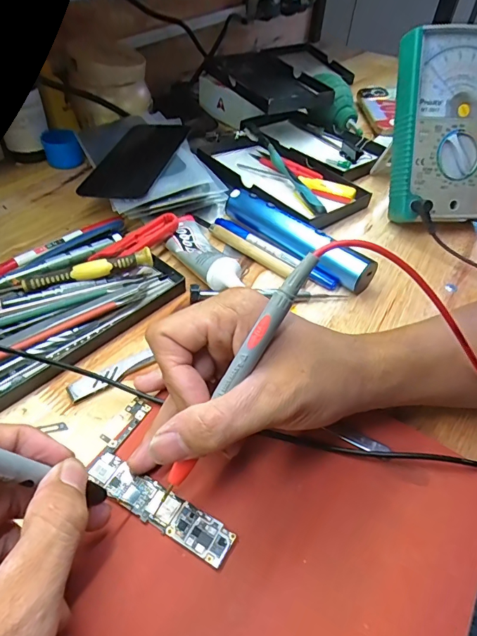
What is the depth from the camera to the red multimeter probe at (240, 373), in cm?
19.8
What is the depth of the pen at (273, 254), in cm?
37.0
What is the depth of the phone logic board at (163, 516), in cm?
21.3
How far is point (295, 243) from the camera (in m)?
0.36
